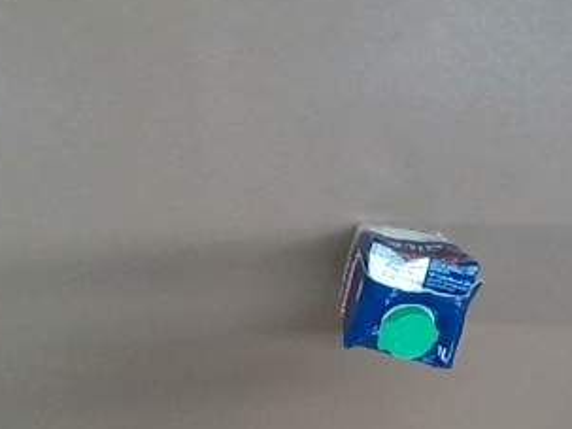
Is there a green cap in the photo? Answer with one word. Yes
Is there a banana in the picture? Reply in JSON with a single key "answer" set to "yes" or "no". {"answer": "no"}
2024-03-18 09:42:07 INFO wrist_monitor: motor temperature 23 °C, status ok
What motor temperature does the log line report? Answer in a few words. 23 °C
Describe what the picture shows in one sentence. A blue carton with a green cap stands on a plain grey-brown surface, seen from above.
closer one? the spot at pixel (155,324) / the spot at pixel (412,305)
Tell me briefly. The spot at pixel (412,305) is nearer the lens.
